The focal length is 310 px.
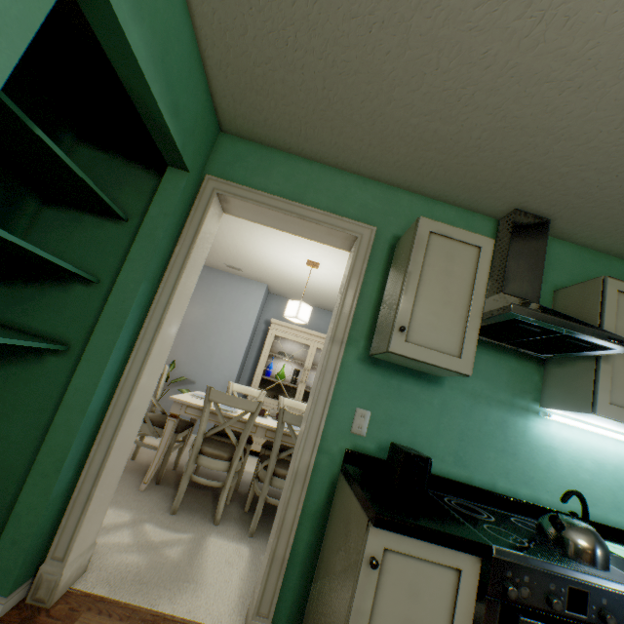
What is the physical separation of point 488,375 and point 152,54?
2.13 meters

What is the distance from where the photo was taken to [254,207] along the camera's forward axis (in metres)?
1.84

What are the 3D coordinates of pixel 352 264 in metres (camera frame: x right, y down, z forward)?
(0.23, -0.27, 1.79)

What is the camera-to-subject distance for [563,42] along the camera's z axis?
1.03m

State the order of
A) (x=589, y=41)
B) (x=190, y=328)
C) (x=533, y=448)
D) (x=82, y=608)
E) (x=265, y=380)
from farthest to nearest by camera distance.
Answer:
(x=265, y=380)
(x=190, y=328)
(x=533, y=448)
(x=82, y=608)
(x=589, y=41)

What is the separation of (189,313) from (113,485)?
3.38 m

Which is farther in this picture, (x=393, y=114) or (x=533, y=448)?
(x=533, y=448)

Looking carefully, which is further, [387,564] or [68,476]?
[68,476]

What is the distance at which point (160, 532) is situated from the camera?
2096 millimetres

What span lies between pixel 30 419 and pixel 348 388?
5.13 feet

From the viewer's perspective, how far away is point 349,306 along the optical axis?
1.74 meters

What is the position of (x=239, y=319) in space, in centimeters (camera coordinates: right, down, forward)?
(-112, 11, 482)

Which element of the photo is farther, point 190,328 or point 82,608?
point 190,328

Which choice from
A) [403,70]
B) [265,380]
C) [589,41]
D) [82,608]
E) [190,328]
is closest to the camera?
[589,41]

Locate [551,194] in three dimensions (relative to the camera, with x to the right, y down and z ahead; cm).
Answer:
(126, -62, 164)

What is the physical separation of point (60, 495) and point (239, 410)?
5.56 ft

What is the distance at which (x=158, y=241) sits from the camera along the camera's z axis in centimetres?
159

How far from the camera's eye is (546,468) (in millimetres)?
1673

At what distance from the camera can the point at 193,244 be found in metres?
1.73

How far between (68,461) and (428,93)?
7.32 feet

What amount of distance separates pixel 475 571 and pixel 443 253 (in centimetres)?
126

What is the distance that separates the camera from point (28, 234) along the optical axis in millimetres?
1678

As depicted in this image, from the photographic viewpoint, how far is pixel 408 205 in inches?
75.4
